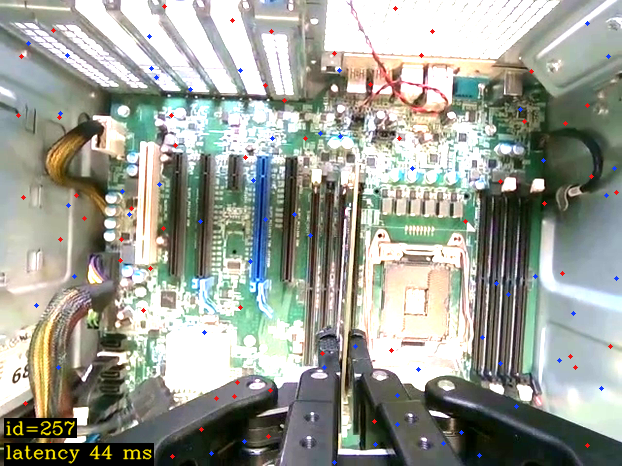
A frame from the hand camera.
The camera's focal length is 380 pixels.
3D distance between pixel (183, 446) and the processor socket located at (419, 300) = 22.8 cm.
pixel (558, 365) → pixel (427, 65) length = 22.2 cm.
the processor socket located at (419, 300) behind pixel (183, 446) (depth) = 20.2 cm.
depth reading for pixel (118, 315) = 27.0 cm.
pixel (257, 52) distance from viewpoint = 20.5 cm.
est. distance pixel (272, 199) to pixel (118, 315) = 13.7 cm.
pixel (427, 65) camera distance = 25.2 cm.
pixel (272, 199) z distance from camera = 28.2 cm.
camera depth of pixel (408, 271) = 28.0 cm.
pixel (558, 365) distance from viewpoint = 25.8 cm.
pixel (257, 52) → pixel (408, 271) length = 17.7 cm.
